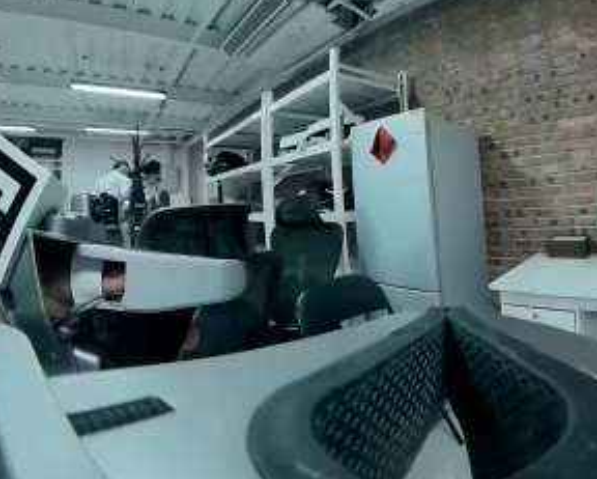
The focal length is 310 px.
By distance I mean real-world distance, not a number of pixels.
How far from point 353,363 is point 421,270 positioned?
4.657 ft

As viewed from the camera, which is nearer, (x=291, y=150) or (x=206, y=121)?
(x=291, y=150)

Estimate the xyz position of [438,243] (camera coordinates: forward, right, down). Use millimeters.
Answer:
(1332, 609, 39)

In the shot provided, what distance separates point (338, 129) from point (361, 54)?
1189 mm

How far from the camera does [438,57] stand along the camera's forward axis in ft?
5.61

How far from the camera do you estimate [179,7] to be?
2578 millimetres

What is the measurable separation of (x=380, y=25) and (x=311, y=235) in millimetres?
1802

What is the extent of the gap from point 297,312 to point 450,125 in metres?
1.11

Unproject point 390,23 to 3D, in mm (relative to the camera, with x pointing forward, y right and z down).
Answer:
(2045, 602, -1693)

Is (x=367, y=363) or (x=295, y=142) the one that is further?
(x=295, y=142)

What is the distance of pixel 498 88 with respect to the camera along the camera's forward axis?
1.38m

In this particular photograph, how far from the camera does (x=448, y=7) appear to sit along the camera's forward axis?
1.56 meters

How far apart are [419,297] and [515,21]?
5.460 feet

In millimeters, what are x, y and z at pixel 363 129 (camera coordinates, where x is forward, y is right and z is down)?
(1556, 312, -563)

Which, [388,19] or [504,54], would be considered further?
[388,19]

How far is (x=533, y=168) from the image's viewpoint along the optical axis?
130.7 centimetres

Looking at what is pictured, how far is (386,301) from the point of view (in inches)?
57.86

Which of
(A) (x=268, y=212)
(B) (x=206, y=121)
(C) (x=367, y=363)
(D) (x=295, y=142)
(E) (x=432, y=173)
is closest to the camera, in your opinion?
(C) (x=367, y=363)

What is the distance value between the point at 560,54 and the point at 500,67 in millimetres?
377

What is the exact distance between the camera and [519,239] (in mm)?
1462

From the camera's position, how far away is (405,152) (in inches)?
53.00

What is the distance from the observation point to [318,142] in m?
2.01

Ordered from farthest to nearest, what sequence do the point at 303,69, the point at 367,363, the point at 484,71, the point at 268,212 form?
the point at 303,69 > the point at 268,212 > the point at 484,71 > the point at 367,363
